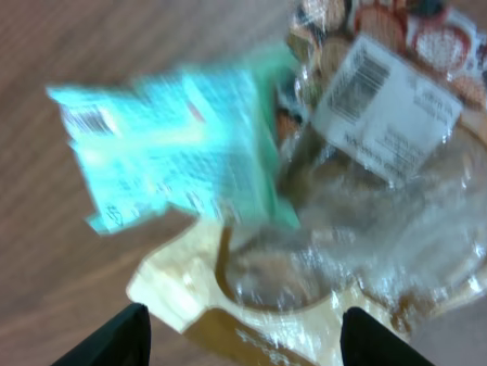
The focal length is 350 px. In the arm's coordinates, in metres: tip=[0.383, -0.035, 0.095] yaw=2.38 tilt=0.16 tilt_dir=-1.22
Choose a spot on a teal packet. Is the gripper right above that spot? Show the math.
Teal packet: pixel (172, 144)
Going straight down, the gripper lands at: (273, 209)
Gap right in the image: about -0.047 m
Gap up in the image: about 0.030 m
Image right, in the arm's axes = (cos(yaw), sin(yaw)) = (cos(2.38), sin(2.38)) = (-0.724, 0.690)
Image up, in the arm's axes = (-sin(yaw), cos(yaw)) = (-0.690, -0.724)
Move = gap right * image right + gap up * image up = -0.047 * (-0.724, 0.690) + 0.030 * (-0.690, -0.724) = (0.013, -0.054) m
Target = tip + move = (0.383, -0.035) + (0.013, -0.054) = (0.396, -0.089) m
Distance to move = sqrt(0.013^2 + (-0.054)^2) = 0.056 m
Lined up (within 0.02 m)? 0.056 >= 0.02, so no
